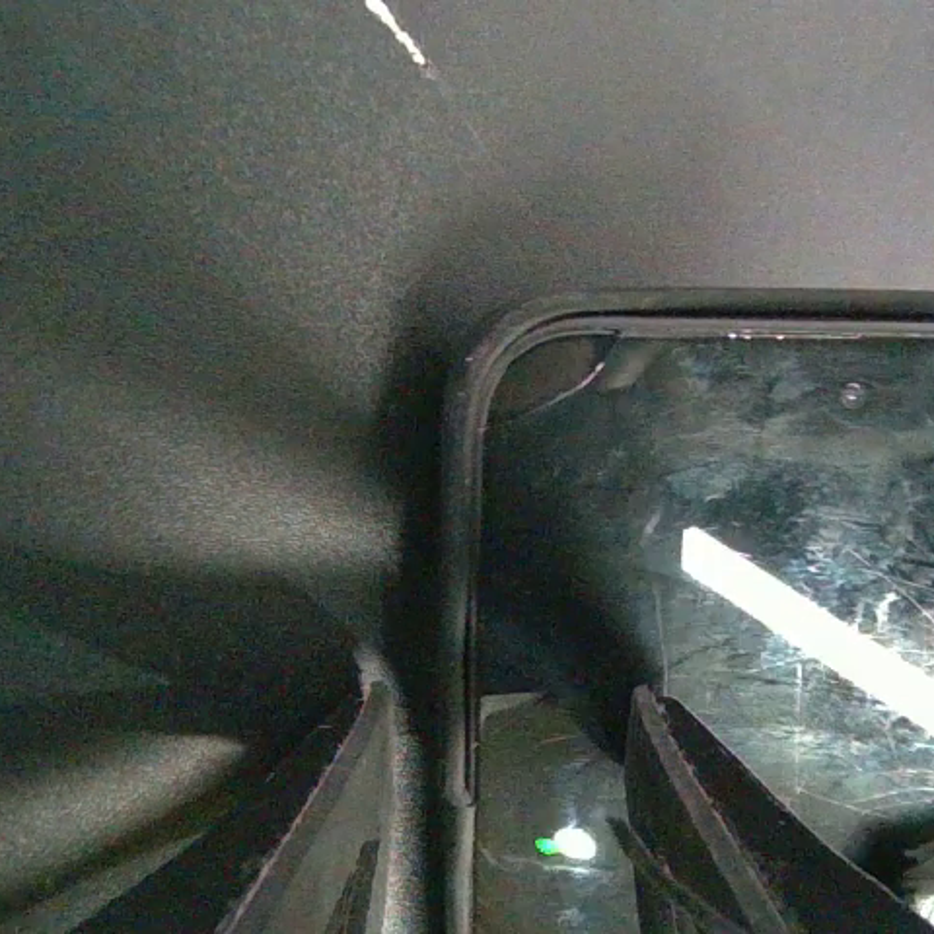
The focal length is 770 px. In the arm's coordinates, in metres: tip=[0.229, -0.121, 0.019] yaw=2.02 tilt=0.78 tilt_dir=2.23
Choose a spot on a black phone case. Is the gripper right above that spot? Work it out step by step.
Black phone case: pixel (462, 586)
Where the gripper would land: (492, 725)
Offset right in the picture ≈ -0.001 m
Offset up in the picture ≈ 0.018 m
Picture right, in the arm's axes = (cos(yaw), sin(yaw)) = (cos(2.02), sin(2.02)) = (-0.434, 0.901)
Picture up, in the arm's axes = (-sin(yaw), cos(yaw)) = (-0.901, -0.434)
Move = offset right * picture right + offset up * picture up = -0.001 * (-0.434, 0.901) + 0.018 * (-0.901, -0.434) = (-0.016, -0.009) m
Goal = tip + move = (0.229, -0.121) + (-0.016, -0.009) = (0.213, -0.130) m
Length of the move = sqrt((-0.016)^2 + (-0.009)^2) = 0.018 m
Lined up (within 0.02 m)? 0.018 < 0.02, so yes
